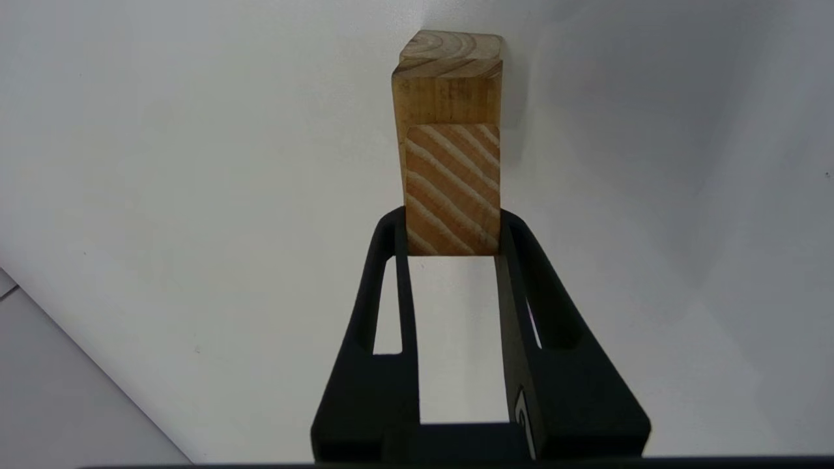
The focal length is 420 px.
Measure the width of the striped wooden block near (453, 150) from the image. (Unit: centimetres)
about 2.3 centimeters

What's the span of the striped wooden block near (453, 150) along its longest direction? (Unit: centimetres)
about 3.3 centimeters

